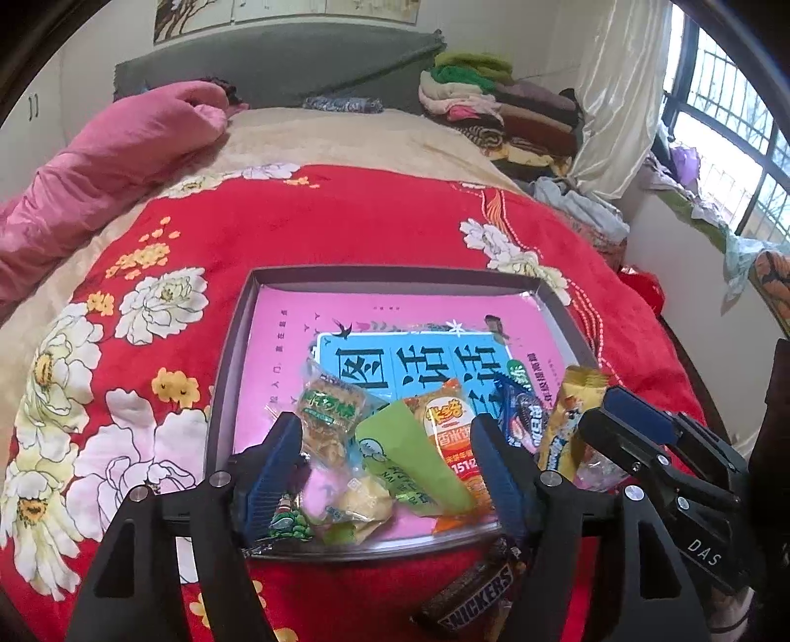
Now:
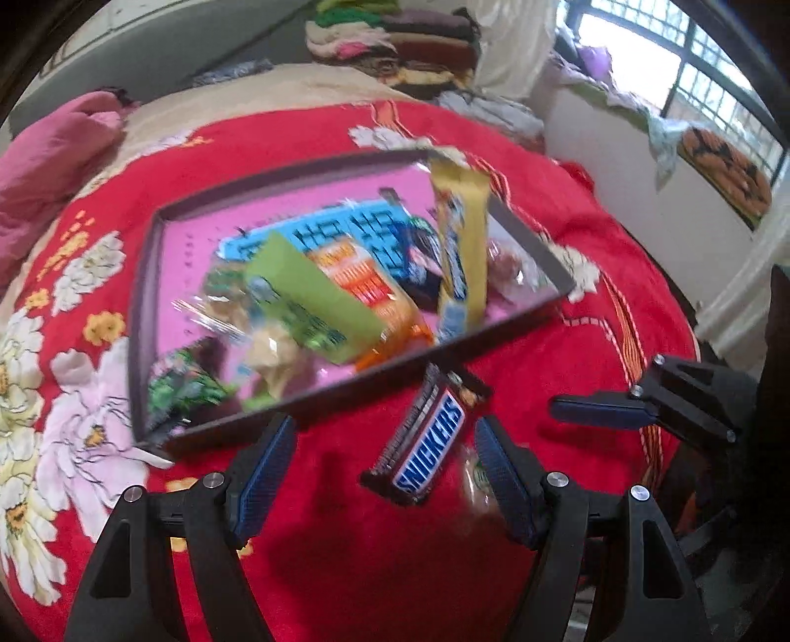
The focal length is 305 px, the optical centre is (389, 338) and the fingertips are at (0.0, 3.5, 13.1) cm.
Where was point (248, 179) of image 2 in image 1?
[357, 268]
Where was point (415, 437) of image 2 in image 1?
[468, 594]
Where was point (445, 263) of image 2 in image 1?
[544, 457]
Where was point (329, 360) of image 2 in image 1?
[412, 510]
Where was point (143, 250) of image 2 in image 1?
[234, 316]
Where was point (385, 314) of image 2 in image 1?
[476, 489]
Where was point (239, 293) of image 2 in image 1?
[340, 426]
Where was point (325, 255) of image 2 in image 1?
[432, 408]
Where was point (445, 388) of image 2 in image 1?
[506, 561]
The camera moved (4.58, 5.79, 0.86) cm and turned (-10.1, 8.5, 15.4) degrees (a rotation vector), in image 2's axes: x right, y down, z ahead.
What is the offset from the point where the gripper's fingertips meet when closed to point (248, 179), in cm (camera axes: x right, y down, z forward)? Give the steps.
Same point in image 1: (357, 268)
Lens distortion: too large to triangulate
Estimated depth ≈ 24.1 cm
Right of the camera ≈ -13.4 cm
Down from the camera ≈ -15.2 cm
Offset = (right, down, depth) - fingertips = (-13.4, -15.2, 24.1) - (0.0, 3.5, 13.1) = (-13.4, -18.7, 11.0) cm
Between the fingers? no
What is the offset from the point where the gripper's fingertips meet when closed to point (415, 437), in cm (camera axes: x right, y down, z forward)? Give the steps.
Same point in image 1: (468, 594)
Lens distortion: too large to triangulate
Estimated depth ≈ 14.5 cm
Right of the camera ≈ 1.3 cm
Down from the camera ≈ 4.9 cm
Offset = (right, down, depth) - fingertips = (1.3, 4.9, 14.5) - (0.0, 3.5, 13.1) = (1.3, 1.4, 1.4) cm
Between the fingers? maybe
